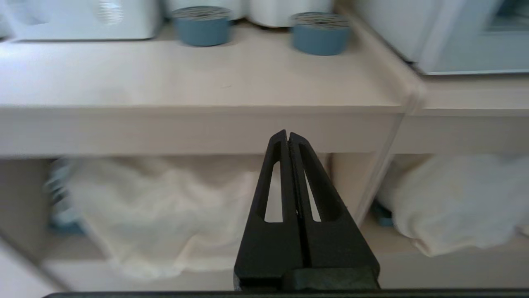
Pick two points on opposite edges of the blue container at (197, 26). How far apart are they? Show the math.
Real size ≈ 11.0 cm
Endpoints: (175, 26), (229, 26)
Size in the image = 229 - 175 = 54 px
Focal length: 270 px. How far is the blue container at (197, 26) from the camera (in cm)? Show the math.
Depth = focal length × real size / size in the image = 270 × 11.0 / 54 = 55.0 cm
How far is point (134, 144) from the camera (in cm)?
44.1
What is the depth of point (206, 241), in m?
0.730
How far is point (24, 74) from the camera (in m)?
0.448
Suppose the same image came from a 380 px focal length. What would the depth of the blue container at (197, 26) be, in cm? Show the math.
Depth = focal length × real size / size in the image = 380 × 11.0 / 54 = 77.4 cm
